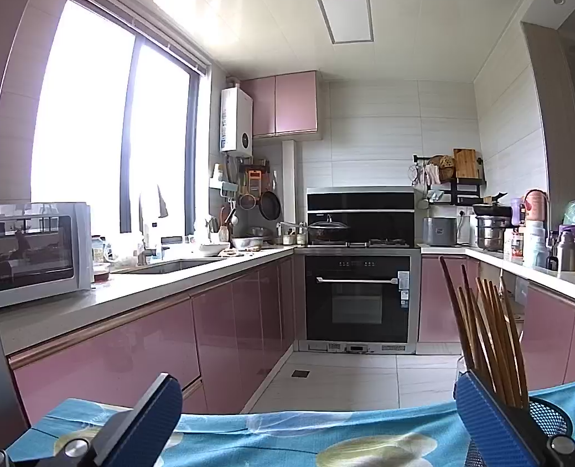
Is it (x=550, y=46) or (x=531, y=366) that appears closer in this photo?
(x=531, y=366)

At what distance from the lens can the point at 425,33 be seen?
6.350 feet

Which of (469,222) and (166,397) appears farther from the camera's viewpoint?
(469,222)

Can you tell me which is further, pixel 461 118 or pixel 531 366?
pixel 461 118

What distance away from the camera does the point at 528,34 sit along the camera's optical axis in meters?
1.383

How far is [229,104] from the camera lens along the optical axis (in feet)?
8.480

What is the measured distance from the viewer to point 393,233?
2684 millimetres

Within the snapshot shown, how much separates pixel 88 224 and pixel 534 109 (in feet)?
7.105

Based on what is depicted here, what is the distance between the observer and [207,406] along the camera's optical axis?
1.171 m

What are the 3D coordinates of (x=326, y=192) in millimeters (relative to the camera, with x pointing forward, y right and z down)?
(2877, 329, -348)

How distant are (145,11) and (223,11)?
48.3cm

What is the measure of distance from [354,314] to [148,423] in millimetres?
2446

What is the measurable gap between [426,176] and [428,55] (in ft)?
3.420

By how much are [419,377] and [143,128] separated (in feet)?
7.737

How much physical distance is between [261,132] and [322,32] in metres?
1.045

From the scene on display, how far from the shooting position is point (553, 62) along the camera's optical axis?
135.0 cm

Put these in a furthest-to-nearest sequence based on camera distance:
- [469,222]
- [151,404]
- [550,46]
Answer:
[469,222], [550,46], [151,404]

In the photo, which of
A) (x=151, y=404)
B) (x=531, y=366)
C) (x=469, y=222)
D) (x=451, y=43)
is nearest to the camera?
(x=151, y=404)

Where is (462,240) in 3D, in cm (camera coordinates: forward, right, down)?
(249.4, 140.6, 3.0)

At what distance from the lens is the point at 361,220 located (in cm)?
276.6

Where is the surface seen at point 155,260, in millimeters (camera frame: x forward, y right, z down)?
(1681, -691, 124)

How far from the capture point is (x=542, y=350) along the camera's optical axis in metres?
0.919

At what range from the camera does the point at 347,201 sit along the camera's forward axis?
2.822 meters
